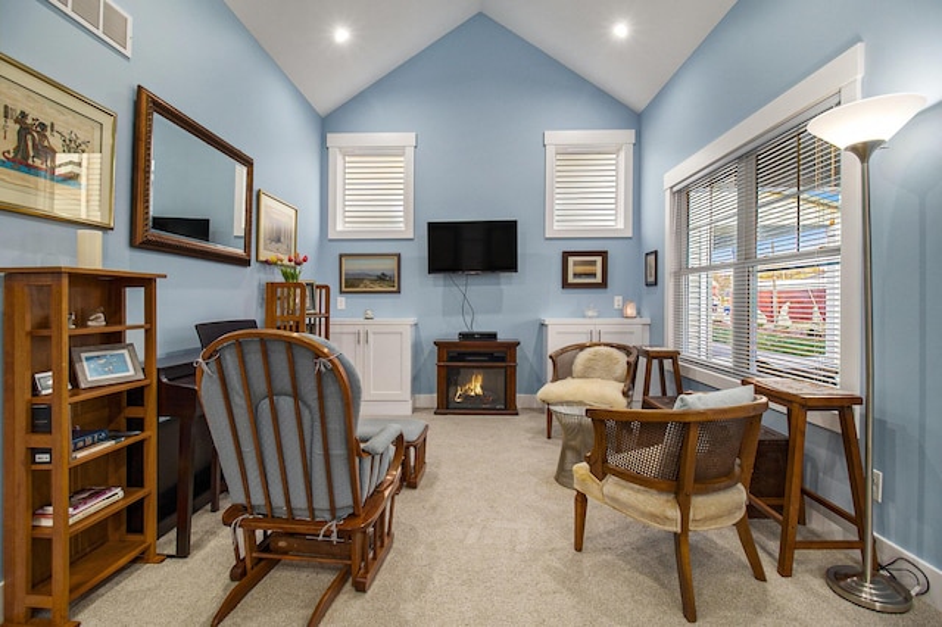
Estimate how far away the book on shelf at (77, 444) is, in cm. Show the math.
Endpoints: (31, 458), (107, 429)
Physical size ≈ 31.3 cm
Size in the image = √((107 − 31)² + (458 − 429)²) = 81 px
Focal length ≈ 440 px
Distance = focal length × physical size / size in the image = 440 × 31.3 / 81 = 170.0 cm
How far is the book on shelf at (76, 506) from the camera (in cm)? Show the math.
Endpoints: (33, 525), (121, 487)
Physical size ≈ 37.9 cm
Size in the image = √((121 − 33)² + (525 − 487)²) = 96 px
Distance = focal length × physical size / size in the image = 440 × 37.9 / 96 = 173.7 cm
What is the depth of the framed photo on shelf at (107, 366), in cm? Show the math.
Endpoints: (73, 369), (139, 359)
Physical size ≈ 27.5 cm
Size in the image = √((139 − 73)² + (369 − 359)²) = 67 px
Distance = focal length × physical size / size in the image = 440 × 27.5 / 67 = 180.6 cm
